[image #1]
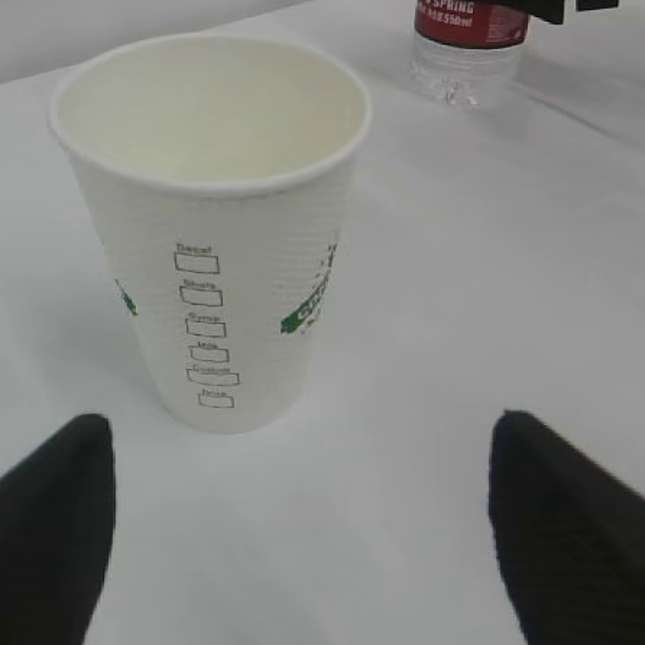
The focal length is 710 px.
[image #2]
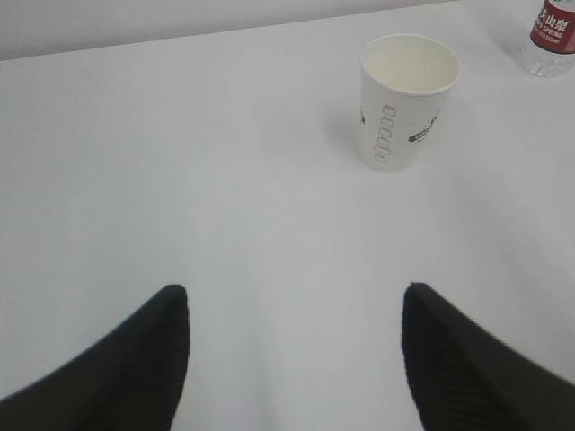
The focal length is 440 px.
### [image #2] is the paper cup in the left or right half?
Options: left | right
right

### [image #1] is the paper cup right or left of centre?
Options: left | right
left

